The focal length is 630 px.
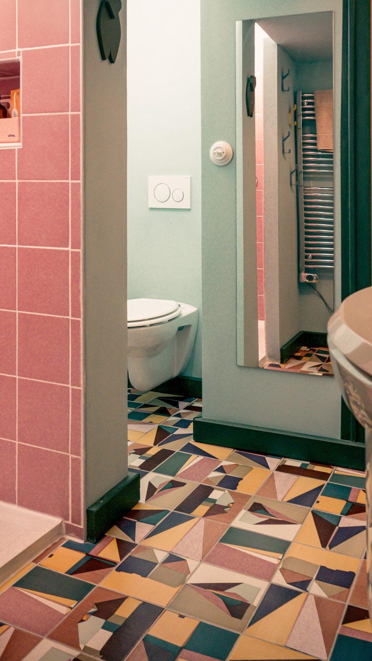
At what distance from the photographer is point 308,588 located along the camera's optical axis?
181 cm

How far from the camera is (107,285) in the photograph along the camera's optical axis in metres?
2.07

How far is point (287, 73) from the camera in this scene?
8.27ft

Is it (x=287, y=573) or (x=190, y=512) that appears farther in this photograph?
(x=190, y=512)

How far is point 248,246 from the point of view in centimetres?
270

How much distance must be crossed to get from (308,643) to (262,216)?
167 centimetres

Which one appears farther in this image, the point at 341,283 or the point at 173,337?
the point at 173,337

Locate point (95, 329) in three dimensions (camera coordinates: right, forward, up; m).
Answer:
(-0.29, 2.02, 0.01)

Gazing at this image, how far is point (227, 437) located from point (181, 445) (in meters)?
0.21

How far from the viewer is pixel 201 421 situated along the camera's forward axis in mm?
2875

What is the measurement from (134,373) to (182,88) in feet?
5.02

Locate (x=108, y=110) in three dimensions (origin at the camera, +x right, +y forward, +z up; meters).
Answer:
(-0.25, 1.98, 0.70)

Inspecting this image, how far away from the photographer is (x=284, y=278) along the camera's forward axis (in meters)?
2.70

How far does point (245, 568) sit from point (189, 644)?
1.20 feet

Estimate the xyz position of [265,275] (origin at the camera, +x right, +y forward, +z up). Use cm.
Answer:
(35, 274, 24)

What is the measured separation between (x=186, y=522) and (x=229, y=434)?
698 mm

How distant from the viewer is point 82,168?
6.19 feet

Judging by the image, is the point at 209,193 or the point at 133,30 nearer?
the point at 209,193

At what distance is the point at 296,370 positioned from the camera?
2.68m

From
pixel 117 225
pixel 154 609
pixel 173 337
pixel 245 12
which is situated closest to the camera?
pixel 154 609

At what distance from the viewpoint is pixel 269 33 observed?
2.52 m

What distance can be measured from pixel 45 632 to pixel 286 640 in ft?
1.98

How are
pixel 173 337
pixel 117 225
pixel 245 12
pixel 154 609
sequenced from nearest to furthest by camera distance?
pixel 154 609, pixel 117 225, pixel 245 12, pixel 173 337
